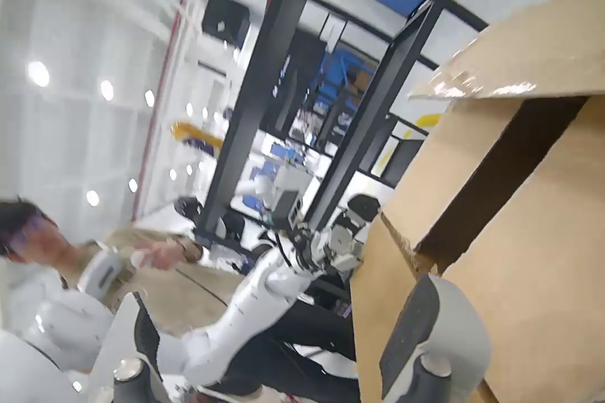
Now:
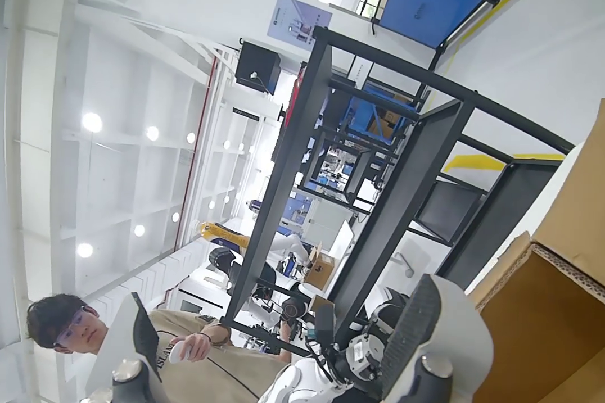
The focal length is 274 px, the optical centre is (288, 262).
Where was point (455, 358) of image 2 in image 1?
on the gripper
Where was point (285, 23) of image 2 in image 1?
out of view
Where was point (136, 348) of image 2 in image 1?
on the gripper
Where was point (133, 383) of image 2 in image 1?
on the gripper
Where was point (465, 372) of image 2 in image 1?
on the gripper
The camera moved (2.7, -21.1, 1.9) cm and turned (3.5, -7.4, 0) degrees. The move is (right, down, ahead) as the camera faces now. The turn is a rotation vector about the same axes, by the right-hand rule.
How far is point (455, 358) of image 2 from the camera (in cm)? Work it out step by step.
Same point in image 1: it moves with the camera, so can't triangulate
Depth ≈ 7.4 cm
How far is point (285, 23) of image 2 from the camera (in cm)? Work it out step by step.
Same point in image 1: out of view, so can't triangulate
Depth ≈ 289.4 cm
